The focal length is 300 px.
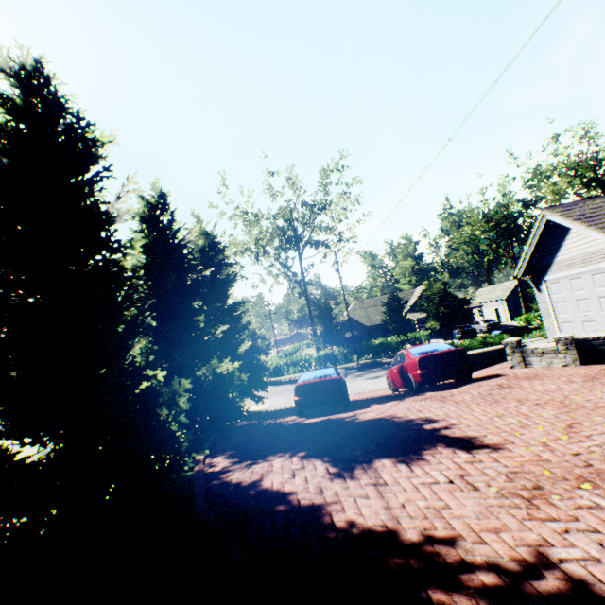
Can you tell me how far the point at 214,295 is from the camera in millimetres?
17375

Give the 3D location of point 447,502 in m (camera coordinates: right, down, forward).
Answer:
(1.80, 2.48, 3.76)

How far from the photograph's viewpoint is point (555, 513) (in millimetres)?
3203

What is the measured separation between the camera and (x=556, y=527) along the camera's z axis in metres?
3.03

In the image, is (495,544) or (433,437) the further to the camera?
(433,437)

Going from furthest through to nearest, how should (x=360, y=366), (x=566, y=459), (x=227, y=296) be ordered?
1. (x=360, y=366)
2. (x=227, y=296)
3. (x=566, y=459)

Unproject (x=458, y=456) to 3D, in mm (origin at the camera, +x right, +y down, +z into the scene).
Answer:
(2499, 2454, 4832)

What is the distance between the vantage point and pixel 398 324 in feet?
98.6

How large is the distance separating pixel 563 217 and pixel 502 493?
12.5m

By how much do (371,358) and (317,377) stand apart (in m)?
23.1

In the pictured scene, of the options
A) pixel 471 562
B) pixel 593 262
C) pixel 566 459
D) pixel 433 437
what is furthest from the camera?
pixel 593 262

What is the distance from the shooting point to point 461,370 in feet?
31.2

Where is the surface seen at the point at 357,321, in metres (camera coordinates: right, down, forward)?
(7.79, 2.73, 42.59)

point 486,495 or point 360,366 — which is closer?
point 486,495

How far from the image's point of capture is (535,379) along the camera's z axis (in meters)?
8.02

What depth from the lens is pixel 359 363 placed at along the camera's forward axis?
1213 inches

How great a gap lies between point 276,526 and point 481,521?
2470 millimetres

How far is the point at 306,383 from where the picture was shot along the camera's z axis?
10484mm

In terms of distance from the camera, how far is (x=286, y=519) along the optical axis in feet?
13.4

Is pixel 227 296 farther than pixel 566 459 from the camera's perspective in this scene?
Yes

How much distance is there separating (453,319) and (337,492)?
18.9 metres

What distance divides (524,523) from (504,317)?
49276 millimetres

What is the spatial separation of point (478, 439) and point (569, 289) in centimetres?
1179
